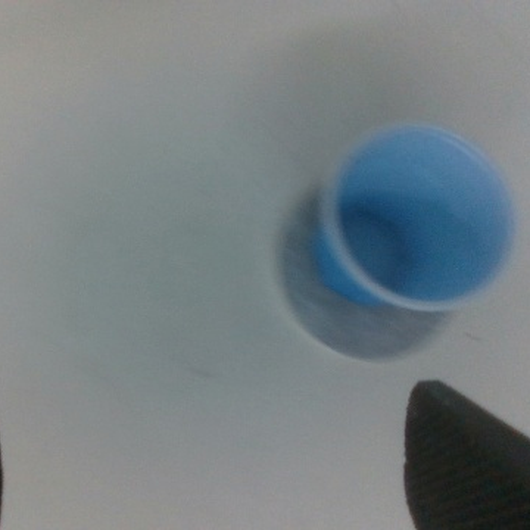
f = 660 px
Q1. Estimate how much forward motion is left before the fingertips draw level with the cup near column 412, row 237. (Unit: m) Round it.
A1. 0.20 m

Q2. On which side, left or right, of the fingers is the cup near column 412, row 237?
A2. right

